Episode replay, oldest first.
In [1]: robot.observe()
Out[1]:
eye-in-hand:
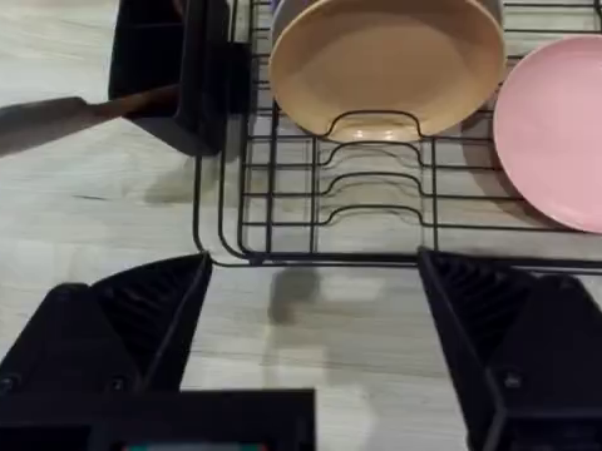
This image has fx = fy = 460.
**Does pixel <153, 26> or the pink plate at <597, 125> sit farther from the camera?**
the pink plate at <597, 125>

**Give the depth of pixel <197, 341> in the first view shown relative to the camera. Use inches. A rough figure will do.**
approximately 16 inches

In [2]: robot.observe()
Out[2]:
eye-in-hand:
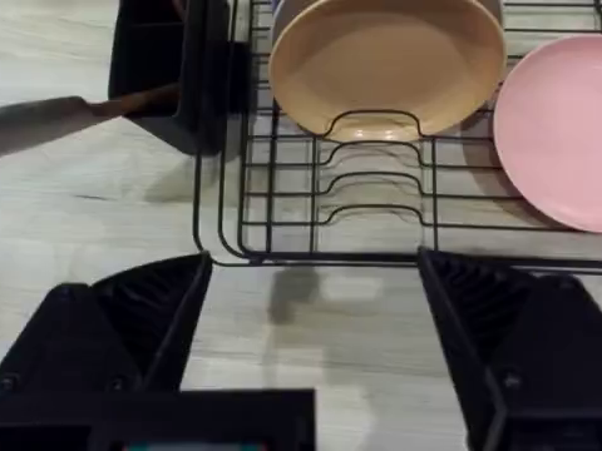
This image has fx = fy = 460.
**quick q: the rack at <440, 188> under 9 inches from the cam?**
no

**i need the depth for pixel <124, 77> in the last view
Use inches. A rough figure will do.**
approximately 13 inches

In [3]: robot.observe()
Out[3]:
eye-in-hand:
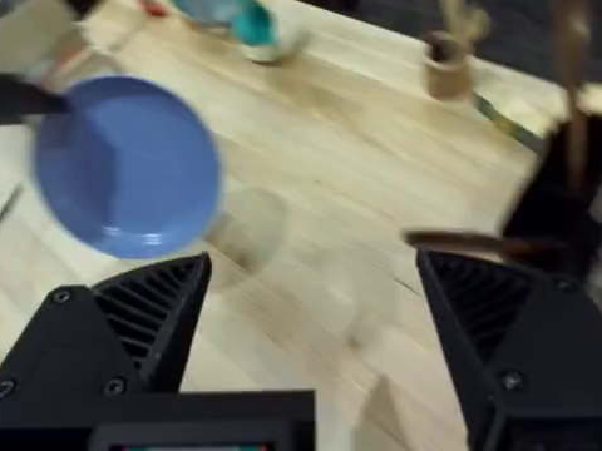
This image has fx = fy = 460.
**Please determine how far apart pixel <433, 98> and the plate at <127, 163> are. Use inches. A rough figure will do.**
approximately 15 inches

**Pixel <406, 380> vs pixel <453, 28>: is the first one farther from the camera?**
no

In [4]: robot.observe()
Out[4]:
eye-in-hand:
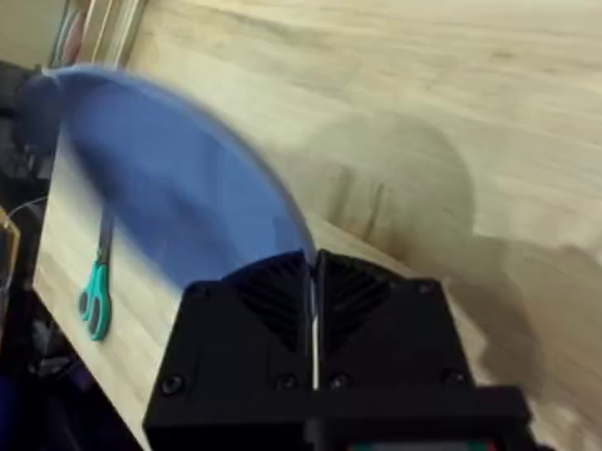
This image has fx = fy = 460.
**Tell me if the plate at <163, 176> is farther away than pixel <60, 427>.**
no

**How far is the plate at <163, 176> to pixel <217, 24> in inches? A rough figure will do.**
approximately 12 inches

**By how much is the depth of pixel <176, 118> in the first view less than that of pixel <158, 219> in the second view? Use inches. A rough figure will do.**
5 inches

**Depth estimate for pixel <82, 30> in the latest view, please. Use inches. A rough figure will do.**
approximately 23 inches

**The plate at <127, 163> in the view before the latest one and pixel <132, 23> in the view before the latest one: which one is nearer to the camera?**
the plate at <127, 163> in the view before the latest one

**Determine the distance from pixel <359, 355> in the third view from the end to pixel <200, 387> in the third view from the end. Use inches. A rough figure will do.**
approximately 6 inches

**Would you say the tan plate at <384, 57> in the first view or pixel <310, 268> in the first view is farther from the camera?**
pixel <310, 268> in the first view

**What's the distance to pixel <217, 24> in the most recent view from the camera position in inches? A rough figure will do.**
approximately 18 inches

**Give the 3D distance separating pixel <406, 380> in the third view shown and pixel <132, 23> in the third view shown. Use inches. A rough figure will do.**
approximately 31 inches

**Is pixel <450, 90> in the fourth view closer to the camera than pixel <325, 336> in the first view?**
yes

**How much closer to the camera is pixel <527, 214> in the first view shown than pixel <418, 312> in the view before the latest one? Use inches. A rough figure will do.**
3 inches

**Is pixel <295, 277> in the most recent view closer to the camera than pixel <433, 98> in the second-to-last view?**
yes

